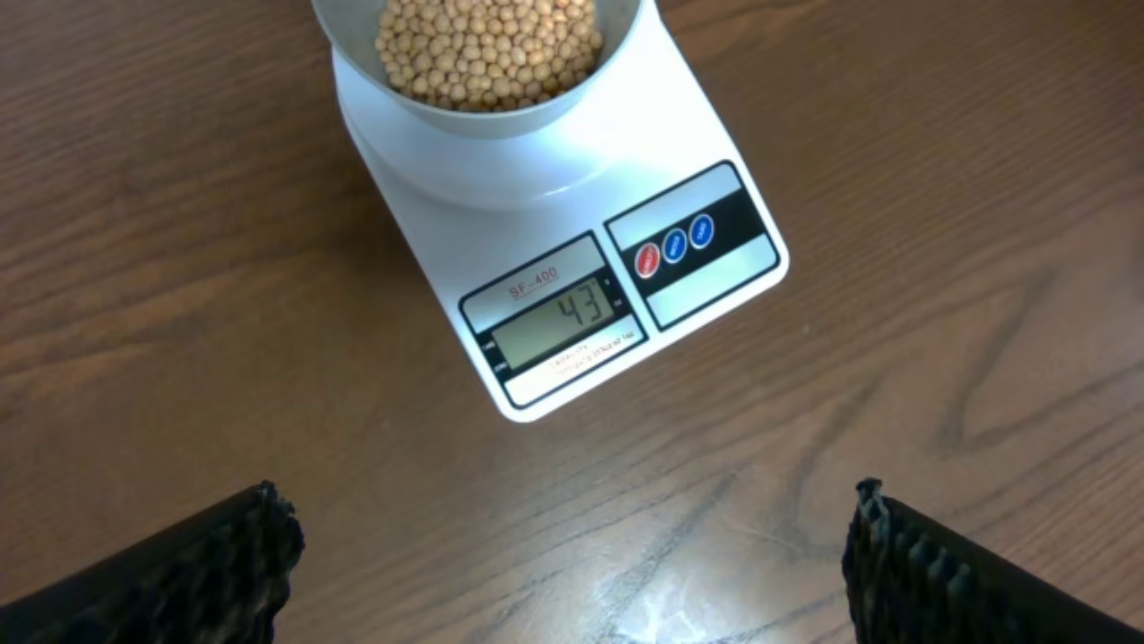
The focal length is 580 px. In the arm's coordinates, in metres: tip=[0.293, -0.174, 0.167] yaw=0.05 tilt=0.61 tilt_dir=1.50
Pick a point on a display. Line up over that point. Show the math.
Display: pixel (578, 312)
Going straight down, the gripper lands at: (542, 453)
Gap right in the image: about 0.014 m
Gap up in the image: about 0.062 m
Image right, in the arm's axes = (cos(yaw), sin(yaw)) = (cos(0.05), sin(0.05)) = (0.999, 0.050)
Image up, in the arm's axes = (-sin(yaw), cos(yaw)) = (-0.050, 0.999)
Move = gap right * image right + gap up * image up = 0.014 * (0.999, 0.050) + 0.062 * (-0.050, 0.999) = (0.011, 0.063) m
New position = tip + move = (0.293, -0.174) + (0.011, 0.063) = (0.304, -0.111) m
Distance to move = sqrt(0.011^2 + 0.063^2) = 0.064 m
Already lined up (within 0.02 m)? 0.064 >= 0.02, so no
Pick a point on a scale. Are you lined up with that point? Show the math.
Scale: pixel (590, 231)
Going straight down, the gripper lands at: (542, 453)
Gap right in the image: about 0.019 m
Gap up in the image: about 0.098 m
Image right, in the arm's axes = (cos(yaw), sin(yaw)) = (cos(0.05), sin(0.05)) = (0.999, 0.050)
Image up, in the arm's axes = (-sin(yaw), cos(yaw)) = (-0.050, 0.999)
Move = gap right * image right + gap up * image up = 0.019 * (0.999, 0.050) + 0.098 * (-0.050, 0.999) = (0.014, 0.099) m
New position = tip + move = (0.293, -0.174) + (0.014, 0.099) = (0.307, -0.075) m
Distance to move = sqrt(0.014^2 + 0.099^2) = 0.100 m
Lined up (within 0.02 m)? 0.100 >= 0.02, so no
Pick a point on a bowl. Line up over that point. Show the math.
Bowl: pixel (351, 29)
Going straight down, the gripper lands at: (542, 453)
Gap right in the image: about -0.076 m
Gap up in the image: about 0.158 m
Image right, in the arm's axes = (cos(yaw), sin(yaw)) = (cos(0.05), sin(0.05)) = (0.999, 0.050)
Image up, in the arm's axes = (-sin(yaw), cos(yaw)) = (-0.050, 0.999)
Move = gap right * image right + gap up * image up = -0.076 * (0.999, 0.050) + 0.158 * (-0.050, 0.999) = (-0.084, 0.154) m
New position = tip + move = (0.293, -0.174) + (-0.084, 0.154) = (0.209, -0.020) m
Distance to move = sqrt((-0.084)^2 + 0.154^2) = 0.175 m
Already lined up (within 0.02 m)? 0.175 >= 0.02, so no
